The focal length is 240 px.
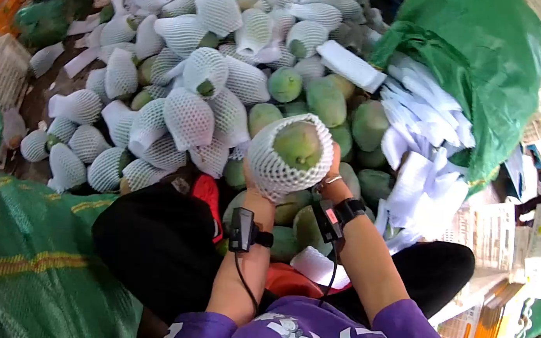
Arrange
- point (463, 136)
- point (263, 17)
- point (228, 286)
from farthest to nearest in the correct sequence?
point (263, 17), point (463, 136), point (228, 286)

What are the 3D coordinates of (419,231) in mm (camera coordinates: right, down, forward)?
(482, 190, 645)

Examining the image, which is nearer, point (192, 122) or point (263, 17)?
point (192, 122)

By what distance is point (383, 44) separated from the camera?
0.59 m

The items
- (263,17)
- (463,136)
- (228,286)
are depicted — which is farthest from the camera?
(263,17)

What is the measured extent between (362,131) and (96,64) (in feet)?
3.56

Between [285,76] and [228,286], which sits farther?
[285,76]

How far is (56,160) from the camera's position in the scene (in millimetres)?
522

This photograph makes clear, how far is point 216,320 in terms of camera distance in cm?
26.2

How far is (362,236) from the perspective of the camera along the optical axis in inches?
13.60

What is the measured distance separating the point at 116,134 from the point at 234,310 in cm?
62.4

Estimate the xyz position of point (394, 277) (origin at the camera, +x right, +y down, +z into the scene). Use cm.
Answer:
(18.9, 16.0, 30.0)

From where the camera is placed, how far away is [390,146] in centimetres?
61.2

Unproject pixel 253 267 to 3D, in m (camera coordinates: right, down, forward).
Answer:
(-0.028, 0.161, 0.369)

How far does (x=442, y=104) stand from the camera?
523 mm

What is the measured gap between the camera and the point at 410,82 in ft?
1.88

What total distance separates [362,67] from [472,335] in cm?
119.6

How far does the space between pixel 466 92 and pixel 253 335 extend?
0.75 metres

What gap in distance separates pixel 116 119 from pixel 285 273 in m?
0.70

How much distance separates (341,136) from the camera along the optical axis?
2.289 ft

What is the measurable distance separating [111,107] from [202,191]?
0.43 metres

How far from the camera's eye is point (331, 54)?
0.66 metres

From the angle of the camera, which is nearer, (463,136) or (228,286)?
(228,286)
